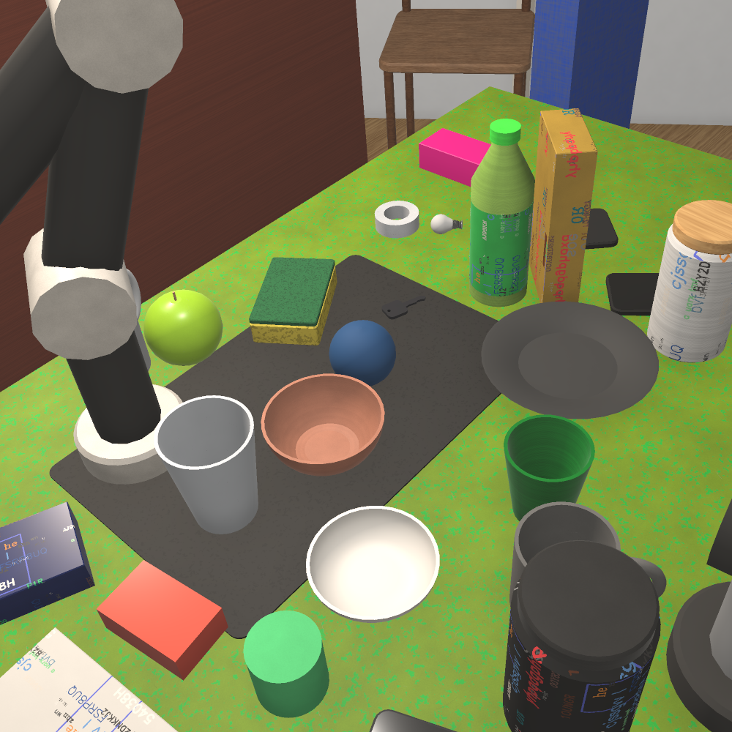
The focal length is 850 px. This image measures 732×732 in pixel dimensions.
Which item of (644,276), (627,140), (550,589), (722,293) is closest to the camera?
(550,589)

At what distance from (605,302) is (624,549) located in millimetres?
323

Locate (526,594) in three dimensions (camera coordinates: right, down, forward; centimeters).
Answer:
(9.6, 13.7, 51.2)

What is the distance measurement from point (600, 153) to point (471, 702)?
2.635 feet

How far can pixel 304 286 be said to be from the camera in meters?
0.94

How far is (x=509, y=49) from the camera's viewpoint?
248.2cm

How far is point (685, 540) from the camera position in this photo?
2.315 ft

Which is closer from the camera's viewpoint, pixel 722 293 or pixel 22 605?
pixel 22 605

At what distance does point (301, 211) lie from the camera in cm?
111.0

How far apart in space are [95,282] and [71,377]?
0.29 metres

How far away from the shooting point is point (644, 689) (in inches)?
24.28

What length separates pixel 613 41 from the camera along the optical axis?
1830mm

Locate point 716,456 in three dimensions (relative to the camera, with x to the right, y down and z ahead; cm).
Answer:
(31.6, 8.2, 76.8)

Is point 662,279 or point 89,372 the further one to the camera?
point 662,279

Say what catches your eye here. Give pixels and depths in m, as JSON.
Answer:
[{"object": "bottle", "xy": [501, 219], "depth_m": 0.864}, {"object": "jar", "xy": [695, 284], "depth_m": 0.788}]

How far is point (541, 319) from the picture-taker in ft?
2.96

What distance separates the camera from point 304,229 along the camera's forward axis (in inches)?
42.52

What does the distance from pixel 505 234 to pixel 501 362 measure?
133 mm
